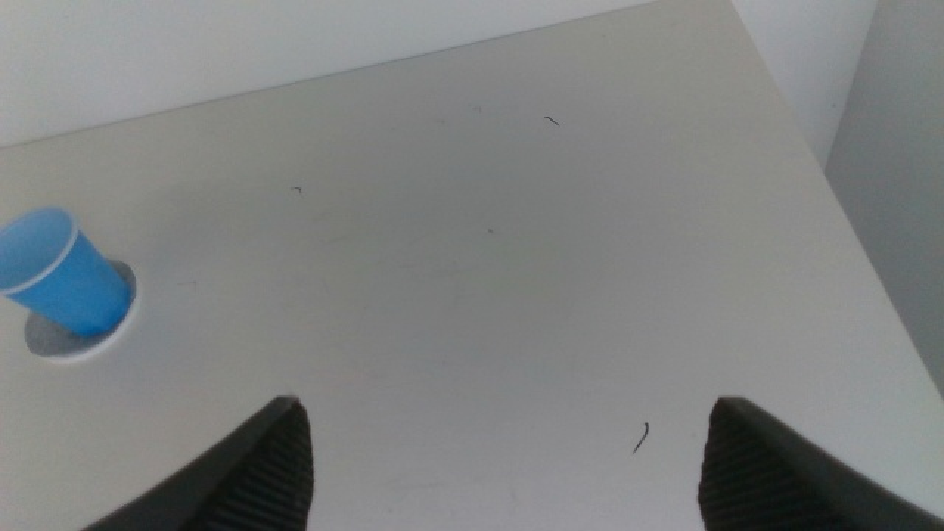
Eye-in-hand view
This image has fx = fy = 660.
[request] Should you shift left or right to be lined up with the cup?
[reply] left
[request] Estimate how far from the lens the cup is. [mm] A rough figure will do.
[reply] about 428 millimetres
